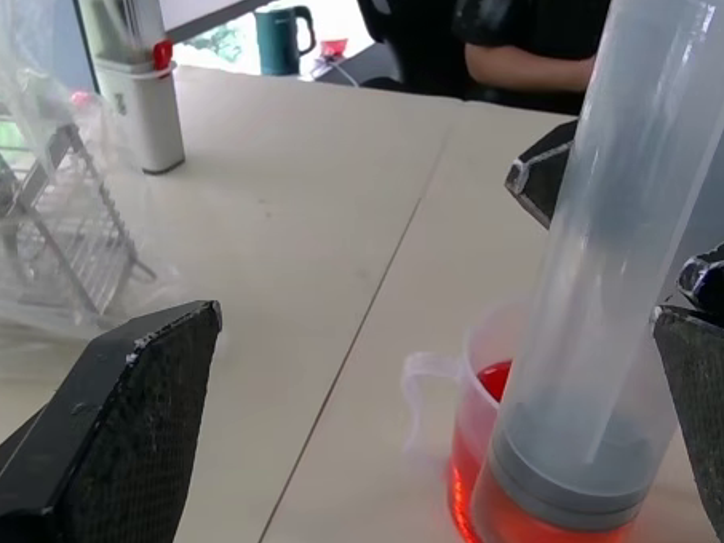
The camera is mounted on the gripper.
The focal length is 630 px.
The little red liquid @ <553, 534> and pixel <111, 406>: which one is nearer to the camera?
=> Pixel <111, 406>.
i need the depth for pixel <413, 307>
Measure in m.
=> 0.442 m.
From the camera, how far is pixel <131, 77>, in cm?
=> 53.3 cm.
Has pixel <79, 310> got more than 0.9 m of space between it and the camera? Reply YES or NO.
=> NO.
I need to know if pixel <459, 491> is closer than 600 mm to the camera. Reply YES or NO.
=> YES.
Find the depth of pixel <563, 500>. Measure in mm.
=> 161 mm.
